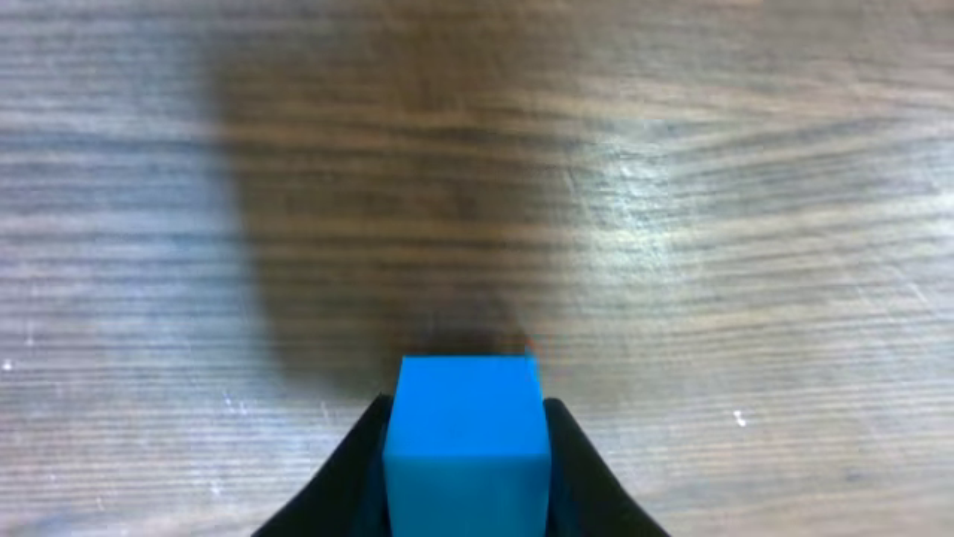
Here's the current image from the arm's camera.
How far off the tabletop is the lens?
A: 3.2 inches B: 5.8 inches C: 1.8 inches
A
